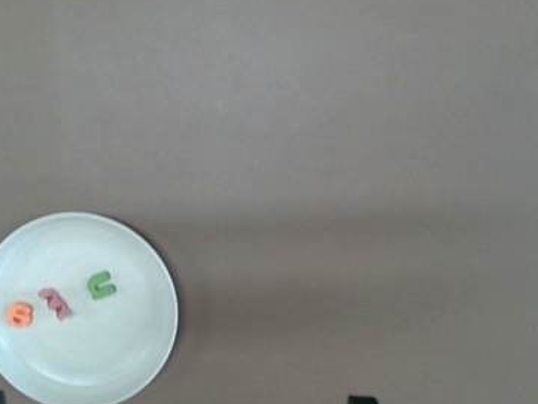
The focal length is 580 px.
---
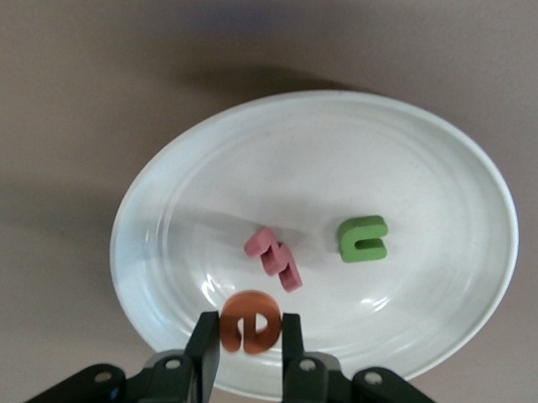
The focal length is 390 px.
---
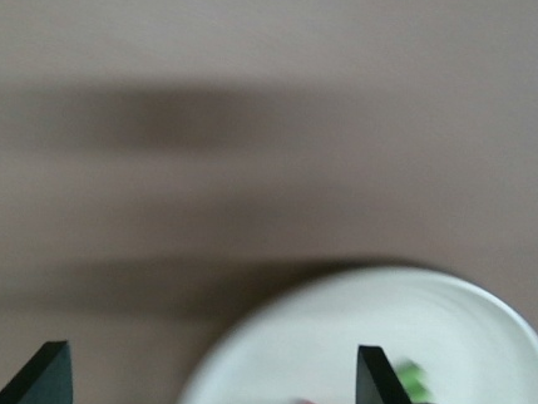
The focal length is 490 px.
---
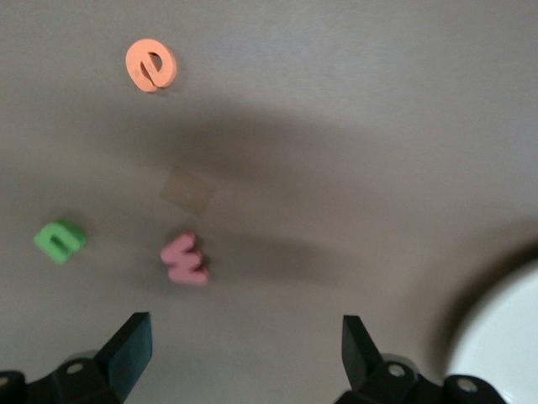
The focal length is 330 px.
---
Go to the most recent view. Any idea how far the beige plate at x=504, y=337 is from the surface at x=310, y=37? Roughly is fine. Approximately 24 cm.
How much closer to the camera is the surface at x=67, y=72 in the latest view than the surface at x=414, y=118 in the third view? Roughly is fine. 5 cm.
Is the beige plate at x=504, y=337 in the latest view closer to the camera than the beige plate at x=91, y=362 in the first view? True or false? True.
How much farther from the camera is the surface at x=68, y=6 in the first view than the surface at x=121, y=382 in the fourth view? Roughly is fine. 42 cm.
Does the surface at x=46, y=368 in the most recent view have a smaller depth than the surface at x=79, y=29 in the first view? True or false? True.
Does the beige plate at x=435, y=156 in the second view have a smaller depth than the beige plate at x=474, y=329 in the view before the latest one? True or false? True.
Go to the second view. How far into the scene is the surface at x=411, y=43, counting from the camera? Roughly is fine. Approximately 16 cm.
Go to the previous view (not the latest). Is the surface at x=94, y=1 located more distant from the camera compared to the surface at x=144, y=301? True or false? False.
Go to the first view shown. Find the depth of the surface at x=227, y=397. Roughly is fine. Approximately 59 cm.
